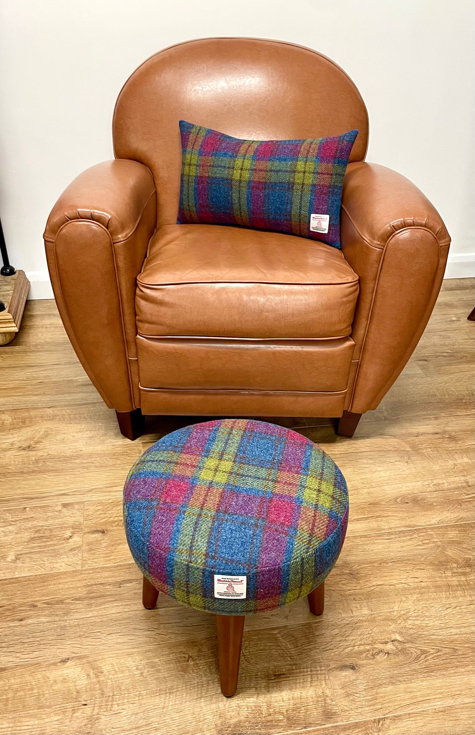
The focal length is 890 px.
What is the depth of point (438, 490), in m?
2.028
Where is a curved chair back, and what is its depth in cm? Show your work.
Pixel: (231, 102)
Edge pixels: (112, 124), (352, 82)
Apparent size = sqrt((352 - 112)^2 + (124 - 82)^2) = 244 px
True size: about 62.2 cm
Depth = focal length * true size / apparent size = 890 * 62.2 / 244 = 226.9 cm
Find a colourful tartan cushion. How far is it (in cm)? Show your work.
Pixel: (234, 514)
Edge pixels: (124, 509), (346, 518)
Apparent size = sqrt((346 - 124)^2 + (518 - 509)^2) = 222 px
True size: about 38.2 cm
Depth = focal length * true size / apparent size = 890 * 38.2 / 222 = 153.1 cm
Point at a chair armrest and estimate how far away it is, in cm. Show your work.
Pixel: (388, 272)
Edge pixels: (374, 407), (392, 171)
Apparent size = sqrt((392 - 374)^2 + (407 - 171)^2) = 237 px
True size: about 51.6 cm
Depth = focal length * true size / apparent size = 890 * 51.6 / 237 = 193.8 cm
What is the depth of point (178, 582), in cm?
149.4
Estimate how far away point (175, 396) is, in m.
2.045
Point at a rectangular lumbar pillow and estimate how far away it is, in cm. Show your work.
Pixel: (264, 181)
Edge pixels: (182, 173), (341, 190)
Apparent size = sqrt((341 - 182)^2 + (190 - 173)^2) = 160 px
True size: about 37.9 cm
Depth = focal length * true size / apparent size = 890 * 37.9 / 160 = 210.8 cm
